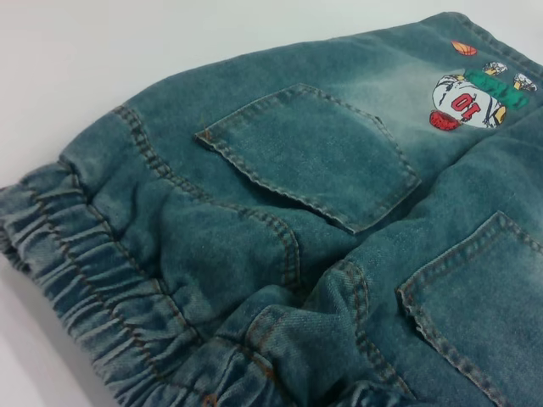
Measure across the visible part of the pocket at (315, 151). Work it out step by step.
True size: about 12.0 cm
Edge pixels: (237, 110), (405, 198)
Apparent size = sqrt((405 - 237)^2 + (198 - 110)^2) = 190 px
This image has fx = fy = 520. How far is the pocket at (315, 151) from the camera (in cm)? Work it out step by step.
Depth = focal length * true size / apparent size = 520 * 12.0 / 190 = 32.8 cm
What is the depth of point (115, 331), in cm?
21.8
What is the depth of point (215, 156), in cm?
30.1
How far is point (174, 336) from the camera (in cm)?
22.3
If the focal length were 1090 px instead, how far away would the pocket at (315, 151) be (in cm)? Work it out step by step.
Depth = focal length * true size / apparent size = 1090 * 12.0 / 190 = 68.8 cm
